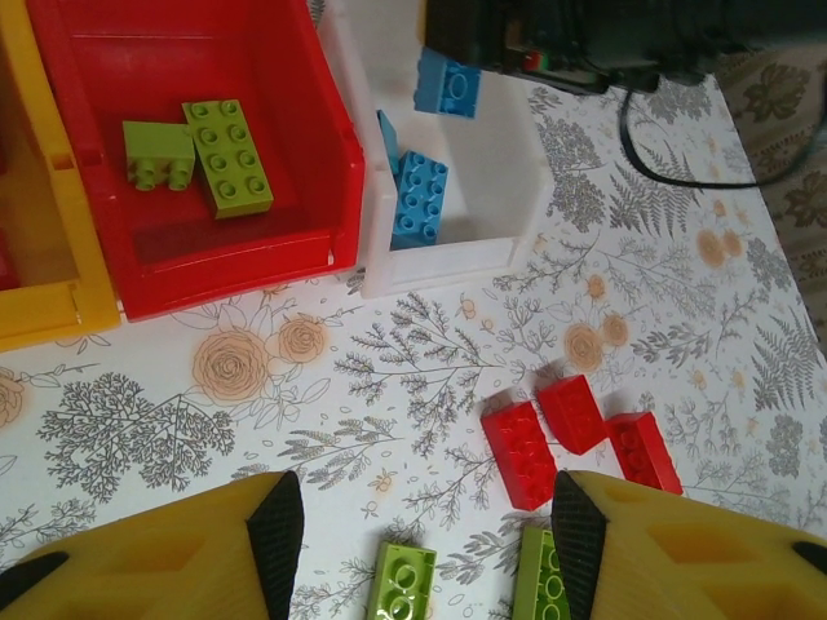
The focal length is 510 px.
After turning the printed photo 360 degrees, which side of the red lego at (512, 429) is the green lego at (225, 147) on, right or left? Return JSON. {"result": "left"}
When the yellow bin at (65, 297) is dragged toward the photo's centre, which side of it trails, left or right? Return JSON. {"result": "left"}
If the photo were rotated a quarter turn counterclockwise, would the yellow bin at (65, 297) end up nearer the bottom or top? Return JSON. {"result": "bottom"}
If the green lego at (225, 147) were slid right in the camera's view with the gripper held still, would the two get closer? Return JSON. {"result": "yes"}
